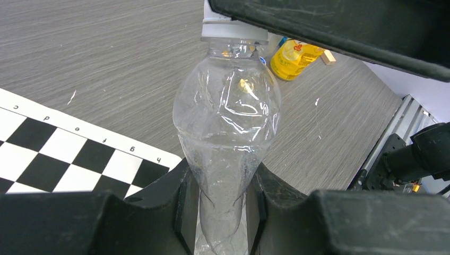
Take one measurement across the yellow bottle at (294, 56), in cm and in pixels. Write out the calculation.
Real size ≈ 6.2 cm
Opposite edges: (282, 45), (305, 67)
Size in the image = sqrt((305 - 282)^2 + (67 - 45)^2) = 32 px
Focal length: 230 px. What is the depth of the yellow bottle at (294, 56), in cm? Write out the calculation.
Depth = focal length * real size / size in the image = 230 * 6.2 / 32 = 44.6 cm
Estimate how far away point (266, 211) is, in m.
0.066
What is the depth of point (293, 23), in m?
0.074
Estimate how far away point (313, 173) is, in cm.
39.8
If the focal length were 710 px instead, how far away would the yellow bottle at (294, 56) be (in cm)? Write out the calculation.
Depth = focal length * real size / size in the image = 710 * 6.2 / 32 = 137.6 cm
